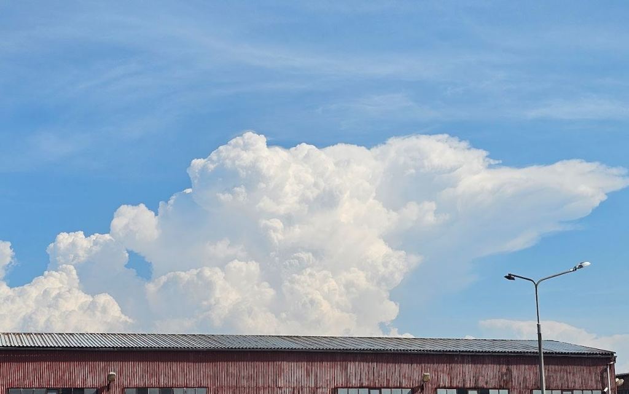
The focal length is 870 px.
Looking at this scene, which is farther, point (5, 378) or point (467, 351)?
point (467, 351)

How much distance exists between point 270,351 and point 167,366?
8.02m

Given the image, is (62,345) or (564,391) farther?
(564,391)

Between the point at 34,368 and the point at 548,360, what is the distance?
4193 centimetres

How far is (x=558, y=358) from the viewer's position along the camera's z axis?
246ft

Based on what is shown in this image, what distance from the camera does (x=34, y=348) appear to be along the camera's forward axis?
6050 cm

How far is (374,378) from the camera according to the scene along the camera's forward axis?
68500 millimetres

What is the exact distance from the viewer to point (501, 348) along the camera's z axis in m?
75.9

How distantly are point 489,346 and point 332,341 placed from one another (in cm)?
1386

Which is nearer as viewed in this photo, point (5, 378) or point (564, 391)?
point (5, 378)

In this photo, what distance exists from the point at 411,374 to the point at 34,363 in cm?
2883

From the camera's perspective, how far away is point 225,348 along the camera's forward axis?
214 feet

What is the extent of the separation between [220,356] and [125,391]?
24.4ft

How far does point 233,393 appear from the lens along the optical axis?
64812 mm

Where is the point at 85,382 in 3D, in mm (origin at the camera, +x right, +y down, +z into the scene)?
(-16050, 12969, 61312)

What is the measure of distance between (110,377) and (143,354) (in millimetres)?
2836

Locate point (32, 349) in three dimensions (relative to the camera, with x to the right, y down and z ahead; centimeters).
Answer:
(-1950, 1055, 6053)

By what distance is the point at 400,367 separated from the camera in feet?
228

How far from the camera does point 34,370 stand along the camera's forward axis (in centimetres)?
6031

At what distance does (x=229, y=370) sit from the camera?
214 feet

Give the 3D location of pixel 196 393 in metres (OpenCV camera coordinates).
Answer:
(-8.65, 14.34, 63.97)
